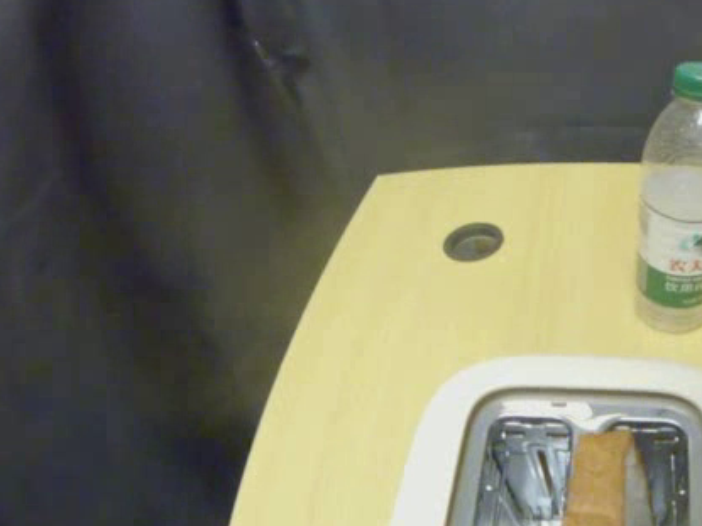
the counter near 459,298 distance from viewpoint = 484 millimeters
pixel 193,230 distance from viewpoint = 696 millimeters
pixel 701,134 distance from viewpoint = 272 millimeters
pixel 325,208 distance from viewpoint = 861 millimeters
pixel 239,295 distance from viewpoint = 727 millimeters
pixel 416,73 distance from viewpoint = 716 millimeters
